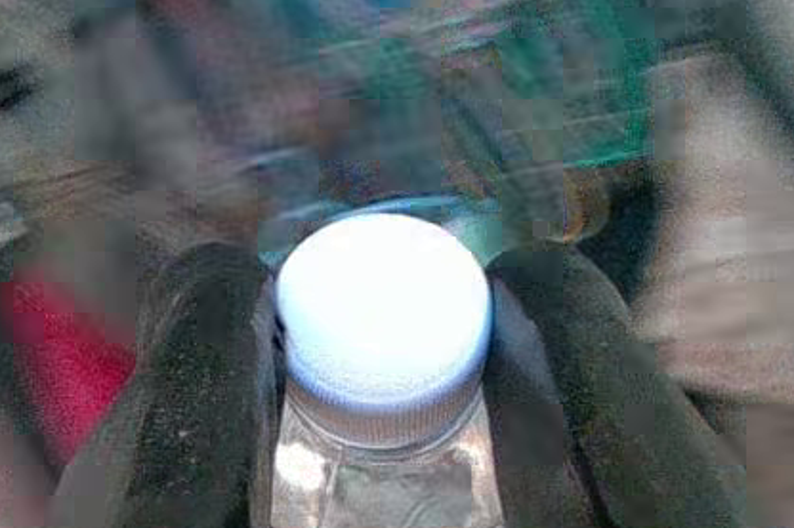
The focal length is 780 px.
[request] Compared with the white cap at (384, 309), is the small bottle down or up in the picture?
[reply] down
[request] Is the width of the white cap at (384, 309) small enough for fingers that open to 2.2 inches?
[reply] yes
